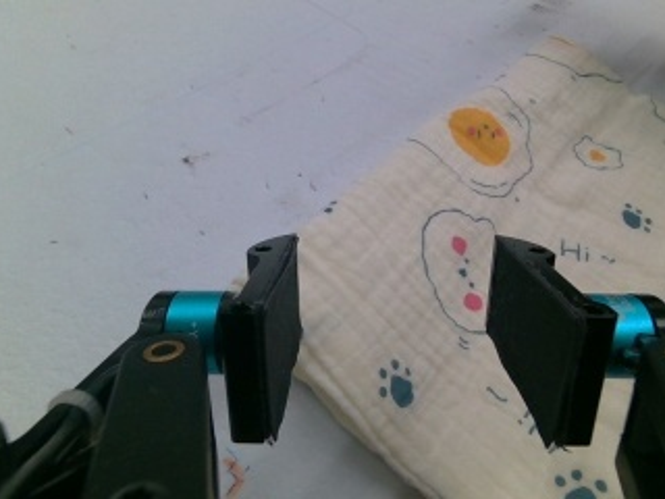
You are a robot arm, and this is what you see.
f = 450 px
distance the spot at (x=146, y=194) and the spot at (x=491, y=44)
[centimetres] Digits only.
26.4
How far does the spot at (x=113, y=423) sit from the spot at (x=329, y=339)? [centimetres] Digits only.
9.3
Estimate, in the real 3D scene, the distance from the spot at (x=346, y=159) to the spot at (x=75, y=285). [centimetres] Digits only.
13.0
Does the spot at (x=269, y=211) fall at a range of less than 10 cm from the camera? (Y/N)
N
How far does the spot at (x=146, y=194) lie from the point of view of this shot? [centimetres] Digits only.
19.7
